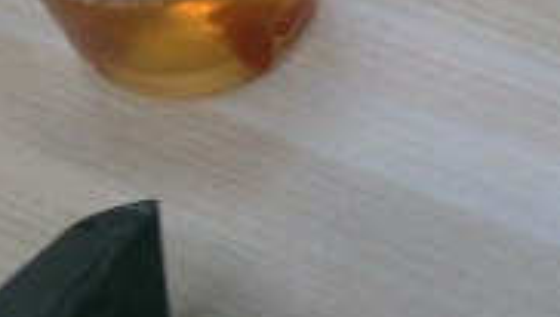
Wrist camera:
<question>What is the depth value of the surface at (223, 115)? Answer in a sentence.</question>
<answer>The camera sees the surface at (223, 115) at a depth of 12.4 cm.</answer>
<question>How far does the camera sit from the surface at (509, 192)? Answer in a sentence.</question>
<answer>The depth of the surface at (509, 192) is 10.9 cm.</answer>
<question>how far between the surface at (493, 226) and the surface at (78, 195)
Answer in a sentence.</question>
<answer>Measured point to point, the surface at (493, 226) and the surface at (78, 195) are 7.1 cm apart.</answer>
<question>Let me know the depth of the surface at (260, 7). Answer in a sentence.</question>
<answer>Looking through the camera, the surface at (260, 7) is about 11.4 cm away.</answer>
<question>Quick check: how far is the surface at (333, 207) from the surface at (75, 167)? Answer in a sentence.</question>
<answer>As the crow flies, the surface at (333, 207) to the surface at (75, 167) is 4.6 cm.</answer>
<question>I want to know how far the surface at (75, 167) is from the camera. Answer in a sentence.</question>
<answer>The estimated depth of the surface at (75, 167) from the camera is 12.3 cm.</answer>
<question>Quick one: depth of the surface at (78, 195)? Answer in a sentence.</question>
<answer>The range from the camera to the surface at (78, 195) is 12.0 cm.</answer>
